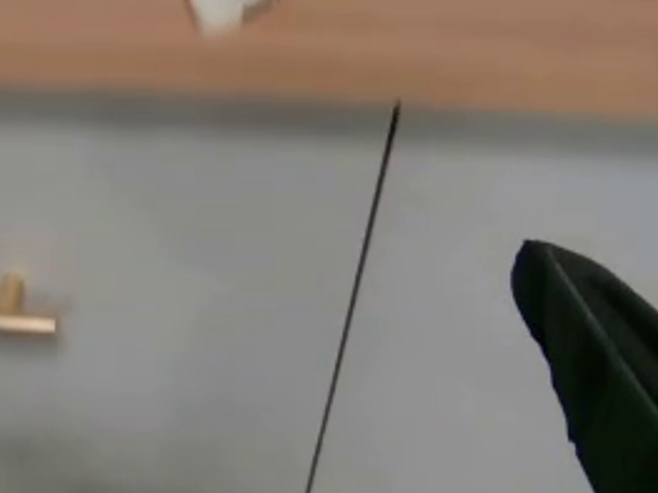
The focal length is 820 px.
> Work out how far point (x=158, y=434) is from the camera's viewpoint. (in centimetres) Reply in plain English.
Maybe 48.2 cm.
> What's the camera's distance to point (x=238, y=364)? (in centimetres) Reply in plain English.
About 44.1 cm.
> Distance between point (x=158, y=434) and point (x=519, y=449) please
(in centimetres) Reply in plain English.
Looks like 21.6 cm.
> Estimate the camera's range to point (x=158, y=103). (in centimetres) Reply in plain English.
Point (x=158, y=103) sits about 30.8 cm away.
> Give the depth of point (x=501, y=351) relative to the camera. (in centimetres) Reply in plain English.
Its depth is about 44.8 cm.
> Let me know the depth of point (x=366, y=439). (in centimetres) Reply in plain English.
The depth is 50.5 cm.
> Identify whichever of point (x=519, y=449) and point (x=116, y=53) lies farther from the camera. Reply in plain English.
Point (x=519, y=449) is farther.
> What's the 3D distance point (x=116, y=53) to point (x=158, y=103)? (in centimetres) Reply in plain English.
About 3.1 cm.
